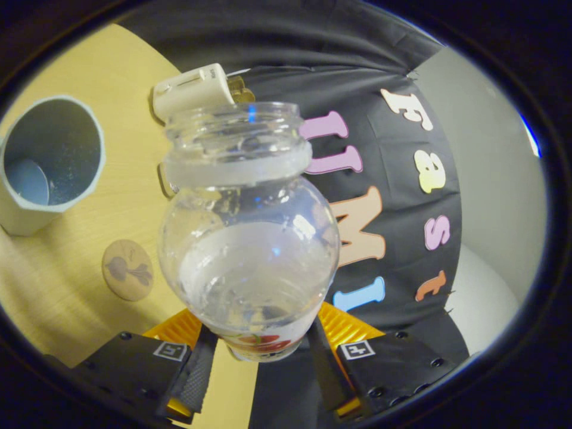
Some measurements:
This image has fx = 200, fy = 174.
closer to camera (the surface at x=158, y=105 vs the surface at x=404, y=279) = the surface at x=158, y=105
spatial distance the surface at x=318, y=151 to the surface at x=404, y=279 = 877 millimetres
point-to-point distance the surface at x=385, y=302–the surface at x=158, y=105 = 1280 millimetres
camera-nearest of the surface at x=163, y=208 and the surface at x=381, y=184 = the surface at x=163, y=208
measured depth of the surface at x=318, y=151 = 804 millimetres
distance from camera to the surface at x=385, y=302 = 867 millimetres
